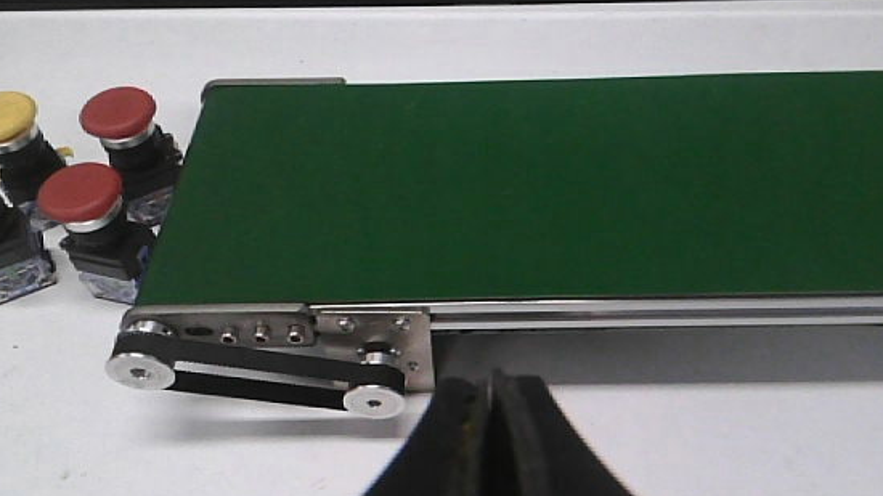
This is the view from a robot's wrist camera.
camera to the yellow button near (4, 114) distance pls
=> 0.416 meters
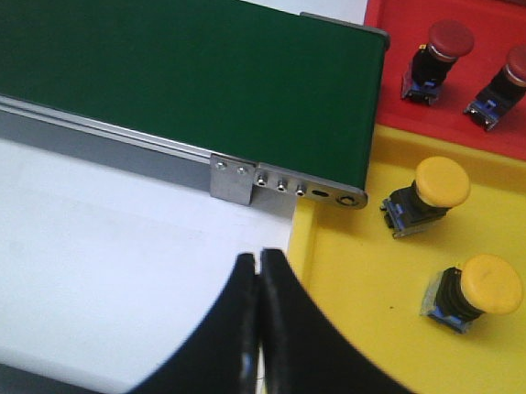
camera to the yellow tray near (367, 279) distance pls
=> 0.346 meters
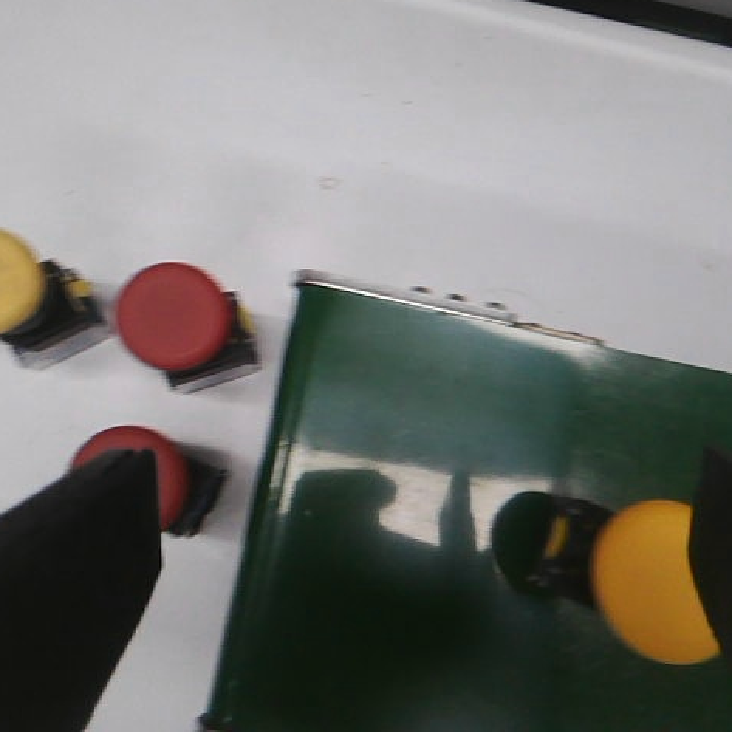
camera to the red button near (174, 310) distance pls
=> 0.263 meters
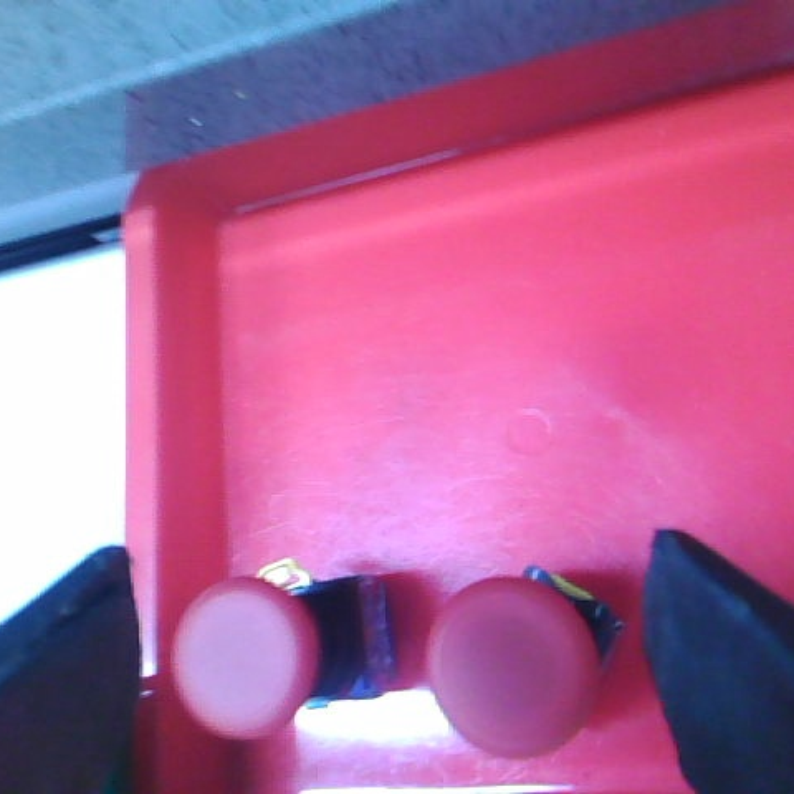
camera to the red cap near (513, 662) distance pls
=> 0.177 meters
